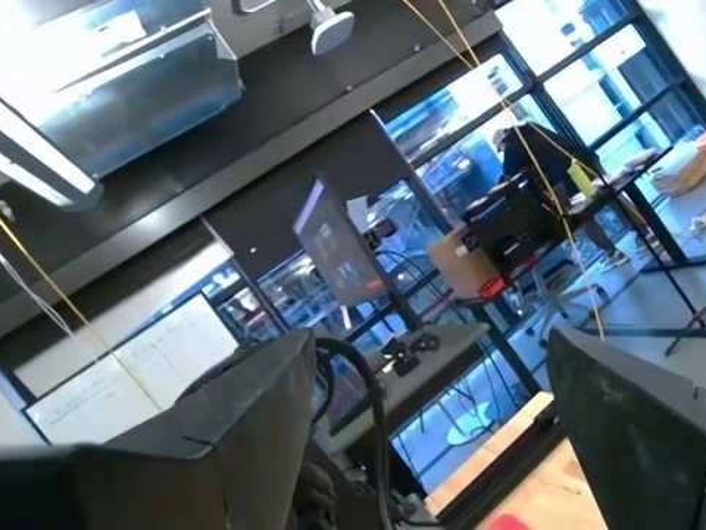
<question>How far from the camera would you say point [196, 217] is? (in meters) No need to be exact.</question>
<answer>approximately 3.53 meters</answer>
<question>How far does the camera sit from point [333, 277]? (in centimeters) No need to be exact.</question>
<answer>approximately 145 centimeters</answer>
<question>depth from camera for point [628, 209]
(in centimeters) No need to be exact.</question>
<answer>approximately 320 centimeters</answer>
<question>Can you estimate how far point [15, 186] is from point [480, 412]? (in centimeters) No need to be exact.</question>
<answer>approximately 341 centimeters</answer>
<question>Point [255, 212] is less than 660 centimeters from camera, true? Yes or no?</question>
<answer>yes</answer>
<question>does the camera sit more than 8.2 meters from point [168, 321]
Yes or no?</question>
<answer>no</answer>
